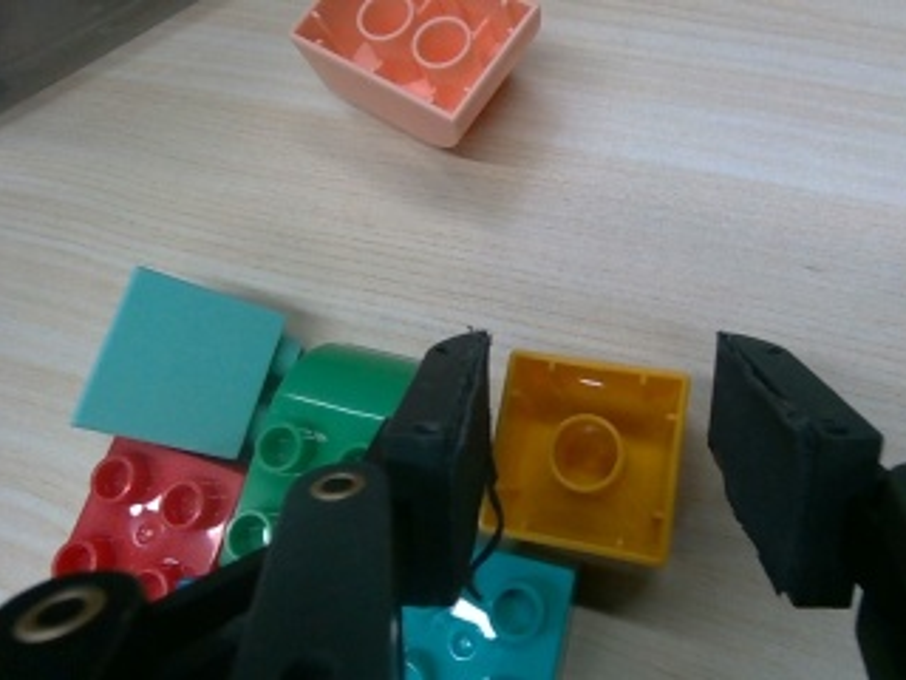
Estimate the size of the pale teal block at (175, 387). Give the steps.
Real size ≈ 3.1 cm
Endpoints: (156, 442), (211, 291)
Size in pixels = √((211 − 156)² + (442 − 291)²) = 161 px
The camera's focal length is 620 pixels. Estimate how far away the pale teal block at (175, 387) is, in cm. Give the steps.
Distance from the camera = focal length × real size ÷ size in pixels = 620 × 3.1 ÷ 161 = 11.9 cm
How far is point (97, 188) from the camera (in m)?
0.16
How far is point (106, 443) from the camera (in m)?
0.14
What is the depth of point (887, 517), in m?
0.07
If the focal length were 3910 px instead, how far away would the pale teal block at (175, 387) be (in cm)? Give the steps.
Distance from the camera = focal length × real size ÷ size in pixels = 3910 × 3.1 ÷ 161 = 75.3 cm
